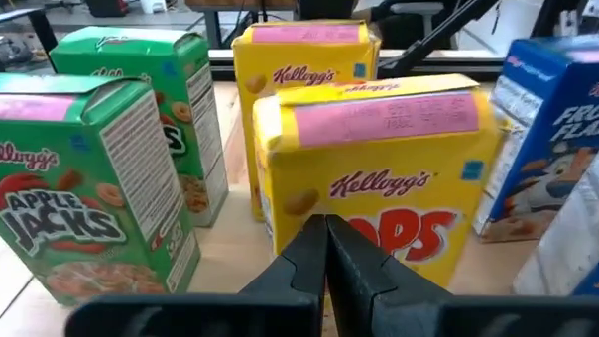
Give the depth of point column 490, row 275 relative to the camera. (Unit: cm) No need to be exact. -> roughly 20 centimeters
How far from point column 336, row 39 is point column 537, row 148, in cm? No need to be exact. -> roughly 12 centimeters
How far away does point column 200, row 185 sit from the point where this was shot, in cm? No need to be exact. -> roughly 21 centimeters
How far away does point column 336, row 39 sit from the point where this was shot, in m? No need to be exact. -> roughly 0.17 meters
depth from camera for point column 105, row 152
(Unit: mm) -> roughly 115 millimeters
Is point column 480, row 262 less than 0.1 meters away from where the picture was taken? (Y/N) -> N
